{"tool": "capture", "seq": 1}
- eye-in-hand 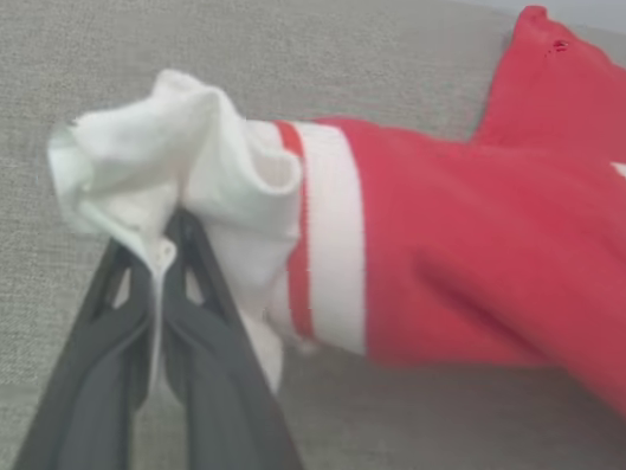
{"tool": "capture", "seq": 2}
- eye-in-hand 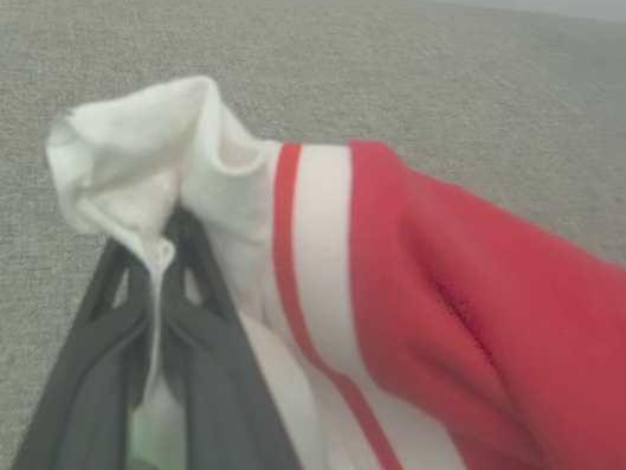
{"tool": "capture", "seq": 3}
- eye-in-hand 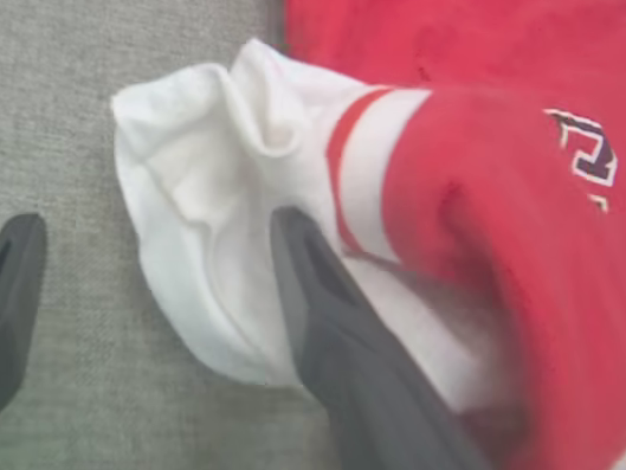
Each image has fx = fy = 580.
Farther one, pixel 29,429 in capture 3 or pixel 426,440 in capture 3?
pixel 29,429 in capture 3
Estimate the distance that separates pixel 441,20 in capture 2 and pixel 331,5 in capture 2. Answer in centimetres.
roughly 6.9 centimeters
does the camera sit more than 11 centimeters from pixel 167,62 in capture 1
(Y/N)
Y
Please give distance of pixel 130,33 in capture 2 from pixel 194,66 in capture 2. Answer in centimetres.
roughly 4.0 centimeters
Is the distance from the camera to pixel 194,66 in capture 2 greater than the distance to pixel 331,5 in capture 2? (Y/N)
N
